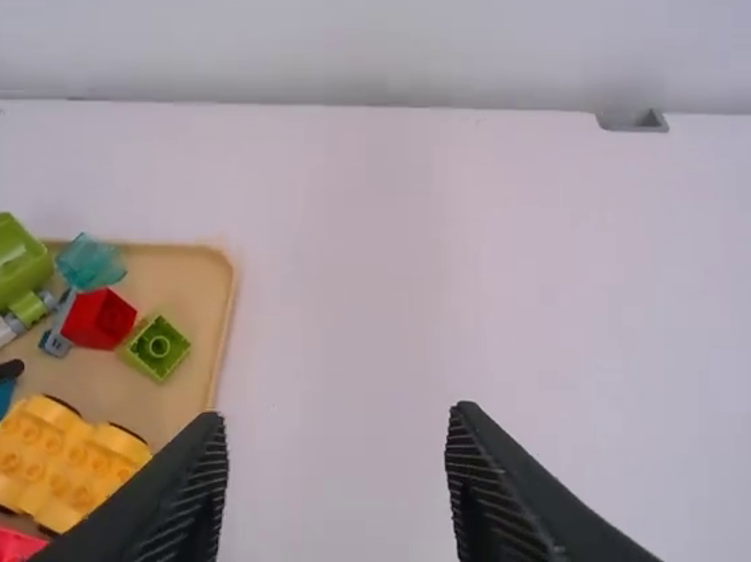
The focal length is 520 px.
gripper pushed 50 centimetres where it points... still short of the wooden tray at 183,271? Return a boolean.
false

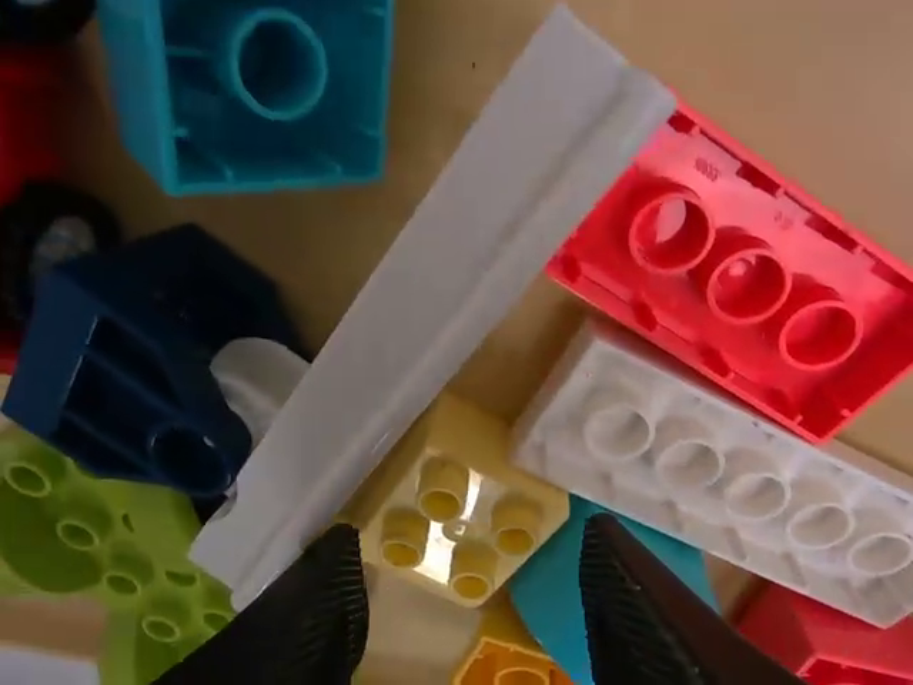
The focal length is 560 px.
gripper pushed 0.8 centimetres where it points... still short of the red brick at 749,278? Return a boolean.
true

